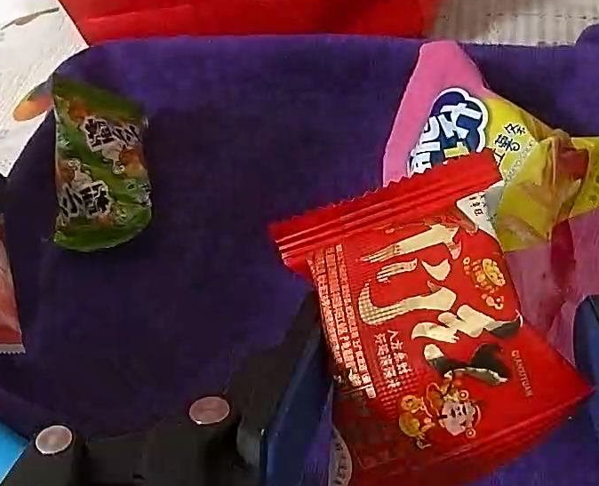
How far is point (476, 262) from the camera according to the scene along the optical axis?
105 mm

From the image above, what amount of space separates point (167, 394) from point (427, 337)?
5.63 inches

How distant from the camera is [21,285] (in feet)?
0.863

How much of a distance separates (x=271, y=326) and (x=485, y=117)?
4.52 inches

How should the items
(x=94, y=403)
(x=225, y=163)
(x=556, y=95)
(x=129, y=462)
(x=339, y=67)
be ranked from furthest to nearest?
(x=225, y=163)
(x=339, y=67)
(x=94, y=403)
(x=556, y=95)
(x=129, y=462)

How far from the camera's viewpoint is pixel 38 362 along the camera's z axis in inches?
9.57

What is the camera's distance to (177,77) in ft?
0.944

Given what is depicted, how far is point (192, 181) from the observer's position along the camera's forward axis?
266mm

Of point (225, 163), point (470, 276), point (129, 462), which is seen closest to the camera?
point (129, 462)

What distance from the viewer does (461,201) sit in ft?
0.372

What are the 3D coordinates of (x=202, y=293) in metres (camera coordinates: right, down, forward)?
(-0.042, 0.022, 0.231)

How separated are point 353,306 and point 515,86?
0.150m

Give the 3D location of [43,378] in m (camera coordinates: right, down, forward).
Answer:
(-0.126, 0.066, 0.238)

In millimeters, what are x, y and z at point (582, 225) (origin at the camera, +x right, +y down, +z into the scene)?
(96, -5, 169)

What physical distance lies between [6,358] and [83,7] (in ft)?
0.672

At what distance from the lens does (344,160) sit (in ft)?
0.787

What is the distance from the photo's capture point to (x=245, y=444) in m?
0.079

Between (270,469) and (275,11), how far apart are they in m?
0.233

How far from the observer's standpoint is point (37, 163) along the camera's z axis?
279 mm

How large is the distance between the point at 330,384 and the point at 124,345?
0.151m

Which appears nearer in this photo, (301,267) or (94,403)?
(301,267)

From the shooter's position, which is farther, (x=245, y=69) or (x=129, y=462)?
(x=245, y=69)
